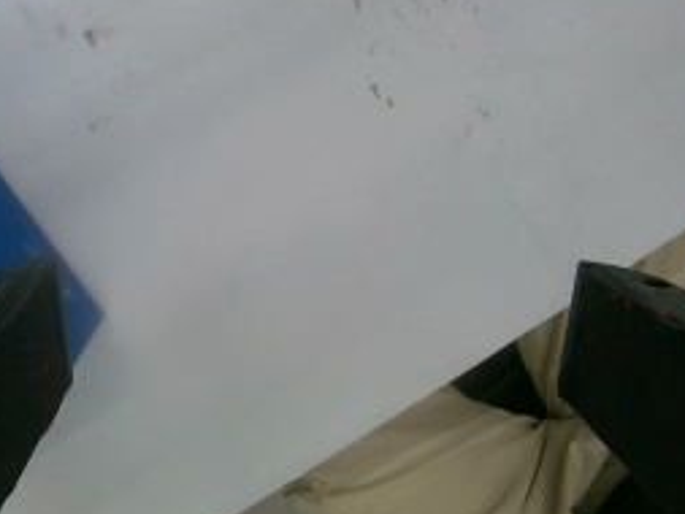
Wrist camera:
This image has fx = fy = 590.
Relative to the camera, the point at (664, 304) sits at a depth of 8.6 cm.
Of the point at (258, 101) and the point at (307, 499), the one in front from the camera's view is the point at (258, 101).
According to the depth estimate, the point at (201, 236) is 29.8 cm from the camera.
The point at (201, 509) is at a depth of 32.6 cm.
